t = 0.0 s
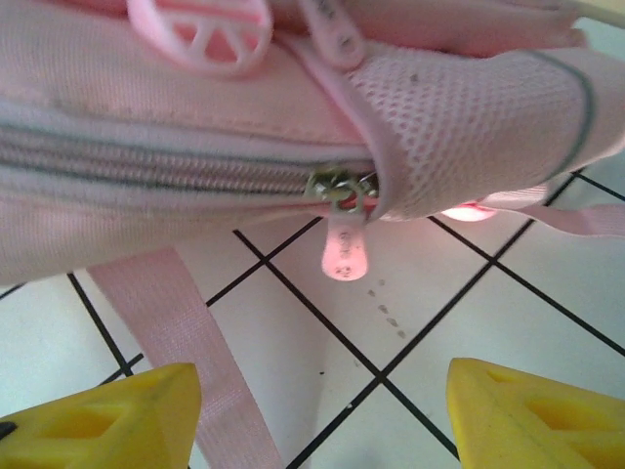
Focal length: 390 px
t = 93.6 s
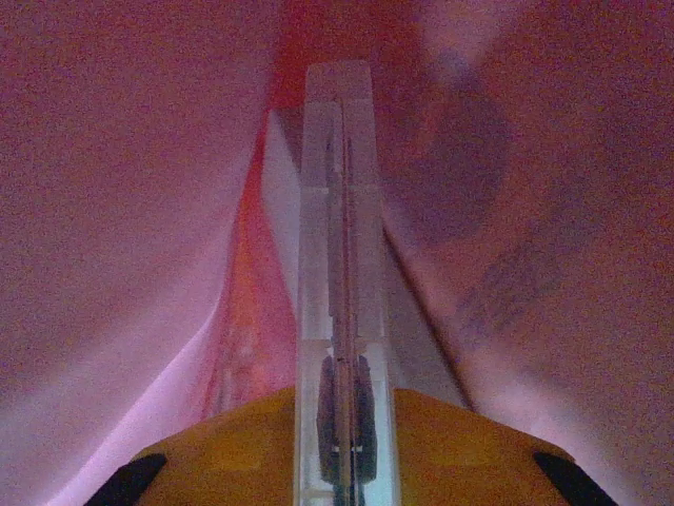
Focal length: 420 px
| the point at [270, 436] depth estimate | 70 mm |
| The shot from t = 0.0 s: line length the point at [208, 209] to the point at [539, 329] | 197 mm |
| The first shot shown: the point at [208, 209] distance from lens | 91 mm |
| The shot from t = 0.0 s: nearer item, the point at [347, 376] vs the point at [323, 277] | the point at [347, 376] |
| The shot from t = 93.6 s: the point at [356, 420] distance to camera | 73 mm |
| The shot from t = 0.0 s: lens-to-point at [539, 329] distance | 208 mm |
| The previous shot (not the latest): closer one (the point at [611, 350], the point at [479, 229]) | the point at [611, 350] |
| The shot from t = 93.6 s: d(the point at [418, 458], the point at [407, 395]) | 20 mm |
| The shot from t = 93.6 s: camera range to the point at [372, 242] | 87 mm |
